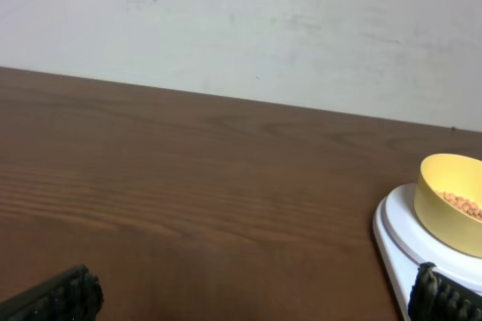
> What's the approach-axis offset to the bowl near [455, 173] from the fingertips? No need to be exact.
0.25 m.
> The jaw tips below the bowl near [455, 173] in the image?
Yes.
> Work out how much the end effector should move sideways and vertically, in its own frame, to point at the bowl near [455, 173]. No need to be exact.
0.21 m right, then 0.08 m down.
